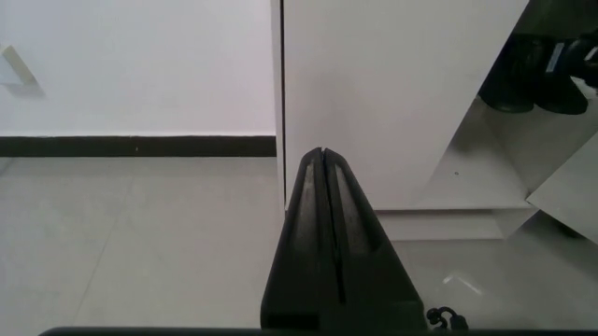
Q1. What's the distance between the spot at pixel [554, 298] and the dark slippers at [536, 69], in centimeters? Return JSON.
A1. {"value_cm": 51.5}

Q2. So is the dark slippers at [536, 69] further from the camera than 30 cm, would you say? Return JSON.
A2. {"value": true}

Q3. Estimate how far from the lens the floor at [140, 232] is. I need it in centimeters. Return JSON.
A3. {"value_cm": 69.9}

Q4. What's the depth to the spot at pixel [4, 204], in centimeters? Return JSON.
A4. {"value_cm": 73.6}

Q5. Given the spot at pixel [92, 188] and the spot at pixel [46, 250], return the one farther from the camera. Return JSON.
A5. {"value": "spot at pixel [92, 188]"}

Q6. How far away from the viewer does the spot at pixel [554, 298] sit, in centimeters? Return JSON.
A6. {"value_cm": 65.2}

